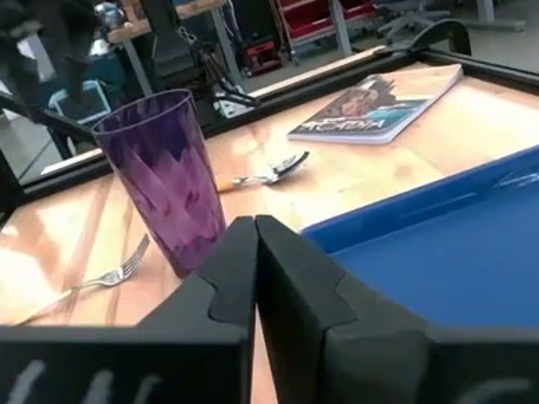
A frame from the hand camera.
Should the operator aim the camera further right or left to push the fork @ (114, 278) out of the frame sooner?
right
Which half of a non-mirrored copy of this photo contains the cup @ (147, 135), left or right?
left
